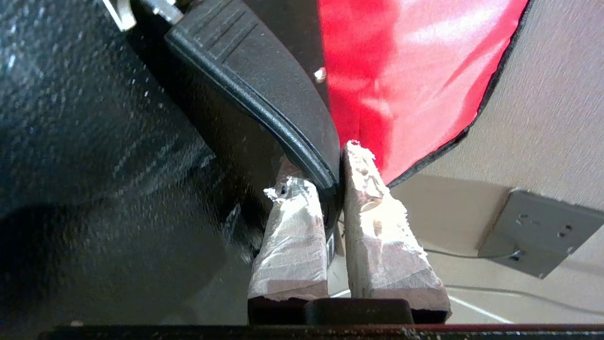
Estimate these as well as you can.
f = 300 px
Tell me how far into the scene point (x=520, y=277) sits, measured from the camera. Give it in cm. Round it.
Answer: Approximately 49 cm.
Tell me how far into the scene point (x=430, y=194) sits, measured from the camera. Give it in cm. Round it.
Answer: Approximately 45 cm.
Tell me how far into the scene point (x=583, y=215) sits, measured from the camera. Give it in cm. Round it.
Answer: Approximately 35 cm.
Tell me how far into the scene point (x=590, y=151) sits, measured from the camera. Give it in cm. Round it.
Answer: Approximately 30 cm.
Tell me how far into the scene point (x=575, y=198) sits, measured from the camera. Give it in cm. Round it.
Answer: Approximately 34 cm.
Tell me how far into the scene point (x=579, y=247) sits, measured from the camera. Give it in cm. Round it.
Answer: Approximately 39 cm.
